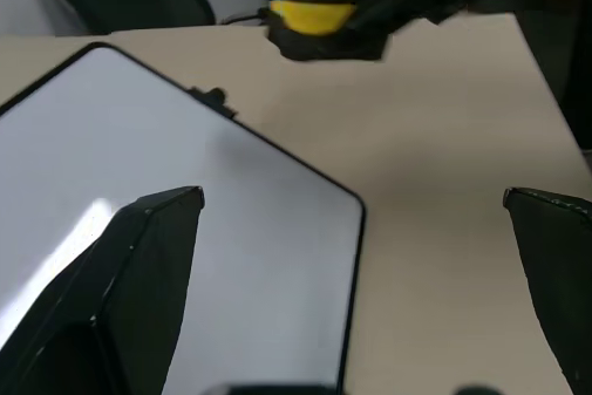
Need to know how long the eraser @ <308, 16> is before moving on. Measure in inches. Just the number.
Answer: 1.4
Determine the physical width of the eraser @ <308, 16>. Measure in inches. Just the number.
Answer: 0.7
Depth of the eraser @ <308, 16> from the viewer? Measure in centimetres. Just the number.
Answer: 24.2
